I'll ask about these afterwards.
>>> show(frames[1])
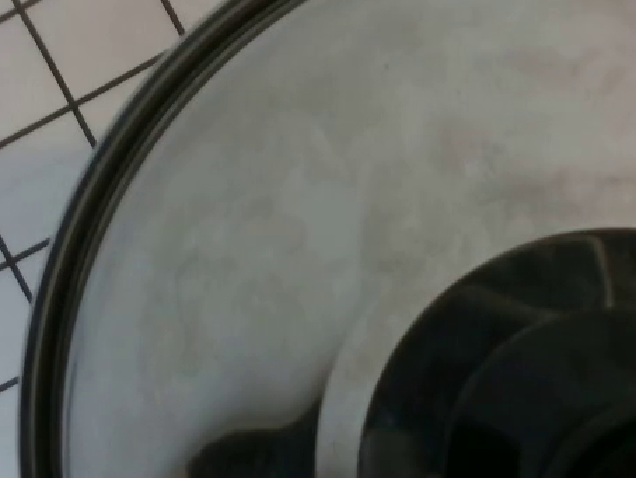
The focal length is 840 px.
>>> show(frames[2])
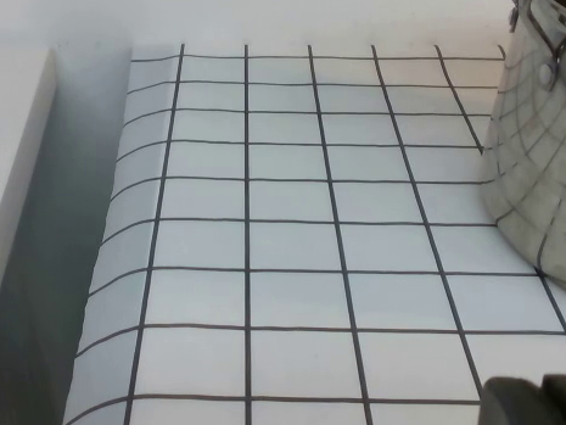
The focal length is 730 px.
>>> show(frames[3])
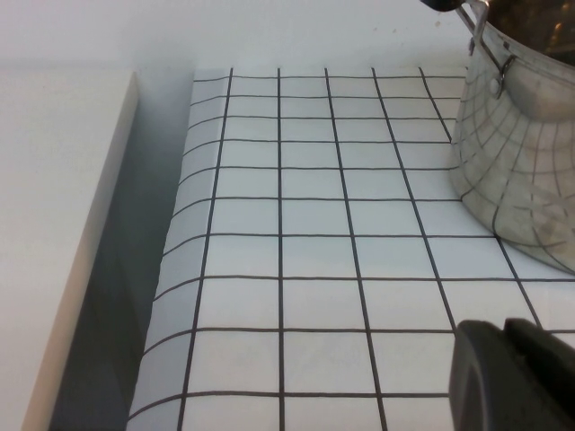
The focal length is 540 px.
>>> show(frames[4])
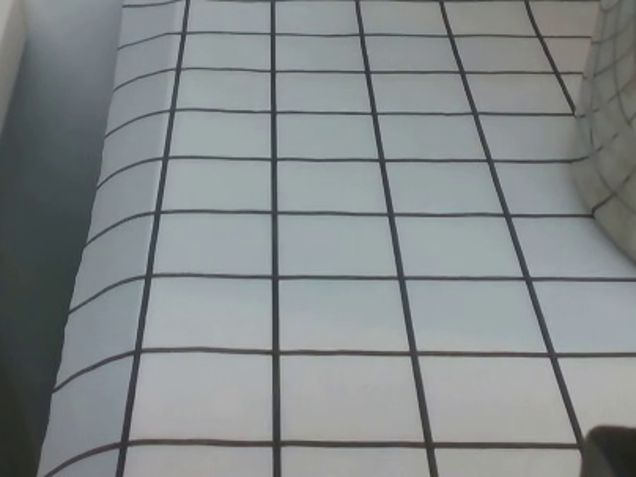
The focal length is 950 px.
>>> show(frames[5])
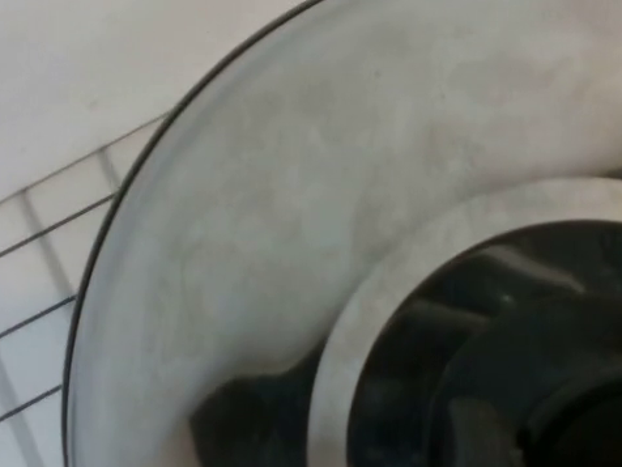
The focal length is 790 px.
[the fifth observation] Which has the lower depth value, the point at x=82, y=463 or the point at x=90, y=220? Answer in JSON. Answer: {"answer": "point at x=82, y=463"}
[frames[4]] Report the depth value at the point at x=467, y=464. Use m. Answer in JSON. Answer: {"answer_m": 0.305}
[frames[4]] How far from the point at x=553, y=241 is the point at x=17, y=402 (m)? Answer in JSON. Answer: {"answer_m": 0.509}
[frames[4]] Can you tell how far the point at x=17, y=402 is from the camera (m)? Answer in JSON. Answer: {"answer_m": 0.753}
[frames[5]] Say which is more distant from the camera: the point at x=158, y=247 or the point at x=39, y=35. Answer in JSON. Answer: {"answer": "point at x=39, y=35"}
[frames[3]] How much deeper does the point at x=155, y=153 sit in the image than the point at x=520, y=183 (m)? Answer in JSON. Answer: {"answer_m": 0.321}
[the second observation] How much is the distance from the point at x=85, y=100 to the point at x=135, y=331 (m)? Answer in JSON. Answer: {"answer_m": 0.334}
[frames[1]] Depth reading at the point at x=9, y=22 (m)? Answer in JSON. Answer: {"answer_m": 0.352}
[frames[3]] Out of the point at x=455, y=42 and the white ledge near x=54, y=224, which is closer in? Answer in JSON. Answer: {"answer": "white ledge near x=54, y=224"}
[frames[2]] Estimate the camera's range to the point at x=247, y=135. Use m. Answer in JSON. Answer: {"answer_m": 0.473}
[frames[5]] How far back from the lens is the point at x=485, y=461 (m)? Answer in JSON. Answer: {"answer_m": 0.090}
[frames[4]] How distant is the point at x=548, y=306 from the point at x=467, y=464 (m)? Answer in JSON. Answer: {"answer_m": 0.084}
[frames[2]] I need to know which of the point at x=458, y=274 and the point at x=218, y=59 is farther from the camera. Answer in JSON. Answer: {"answer": "point at x=218, y=59"}
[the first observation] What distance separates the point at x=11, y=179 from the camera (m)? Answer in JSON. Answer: {"answer_m": 0.347}
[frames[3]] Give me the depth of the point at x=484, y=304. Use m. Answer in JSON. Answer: {"answer_m": 0.326}
